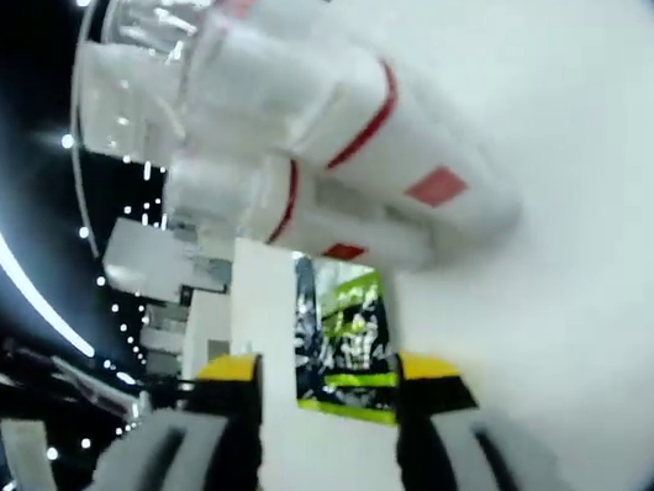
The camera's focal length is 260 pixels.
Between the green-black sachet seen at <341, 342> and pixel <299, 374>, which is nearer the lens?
green-black sachet seen at <341, 342>
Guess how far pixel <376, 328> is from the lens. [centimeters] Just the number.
14.5
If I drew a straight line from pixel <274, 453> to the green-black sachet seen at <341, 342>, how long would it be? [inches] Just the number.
8.5
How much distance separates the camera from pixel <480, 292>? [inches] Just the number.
4.0
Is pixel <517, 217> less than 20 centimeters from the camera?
yes
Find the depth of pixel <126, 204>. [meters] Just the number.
3.946
